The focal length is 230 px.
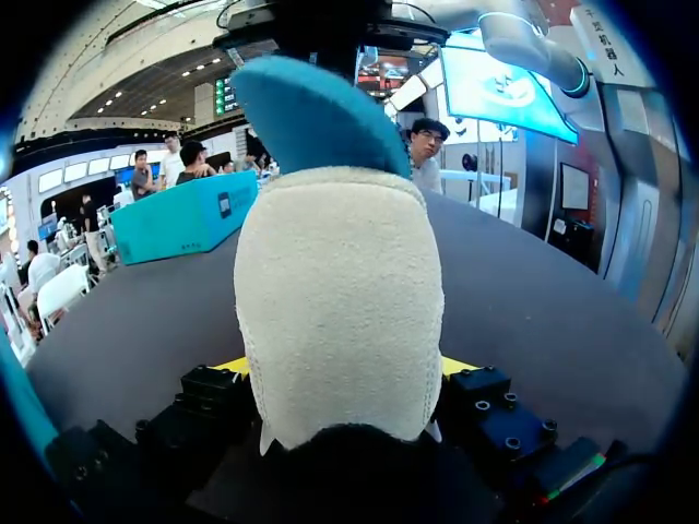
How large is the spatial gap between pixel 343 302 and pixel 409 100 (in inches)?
252.58

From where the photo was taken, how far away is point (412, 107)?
464.6 cm

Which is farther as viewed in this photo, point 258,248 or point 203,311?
point 203,311

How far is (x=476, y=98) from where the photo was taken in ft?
3.047

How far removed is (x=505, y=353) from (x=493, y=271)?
0.143m

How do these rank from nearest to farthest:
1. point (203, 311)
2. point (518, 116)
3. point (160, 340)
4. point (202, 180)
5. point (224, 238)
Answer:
point (160, 340)
point (203, 311)
point (202, 180)
point (224, 238)
point (518, 116)

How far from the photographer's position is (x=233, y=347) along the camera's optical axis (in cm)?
16.4

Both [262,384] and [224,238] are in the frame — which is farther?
[224,238]

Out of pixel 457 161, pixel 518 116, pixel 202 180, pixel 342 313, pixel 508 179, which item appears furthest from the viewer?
pixel 457 161

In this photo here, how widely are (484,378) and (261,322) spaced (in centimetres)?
7.6

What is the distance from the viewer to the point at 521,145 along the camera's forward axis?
4.116 ft

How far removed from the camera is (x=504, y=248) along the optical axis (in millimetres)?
311

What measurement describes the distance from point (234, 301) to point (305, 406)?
0.680 feet

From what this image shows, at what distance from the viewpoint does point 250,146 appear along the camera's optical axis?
5.274 m

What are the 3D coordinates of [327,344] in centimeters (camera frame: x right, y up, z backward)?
(-0.5, -1.8, -5.2)

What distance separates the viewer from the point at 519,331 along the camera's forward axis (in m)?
0.151

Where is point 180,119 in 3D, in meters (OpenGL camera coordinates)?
(-5.028, 4.474, -4.512)

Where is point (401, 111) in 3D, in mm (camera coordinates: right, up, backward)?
(1424, 4092, -4959)

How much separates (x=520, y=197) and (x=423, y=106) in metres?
4.573

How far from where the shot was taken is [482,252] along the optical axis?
0.301 metres

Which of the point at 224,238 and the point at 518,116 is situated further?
the point at 518,116

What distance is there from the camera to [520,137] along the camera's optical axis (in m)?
1.224

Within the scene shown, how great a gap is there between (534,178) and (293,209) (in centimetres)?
205.4
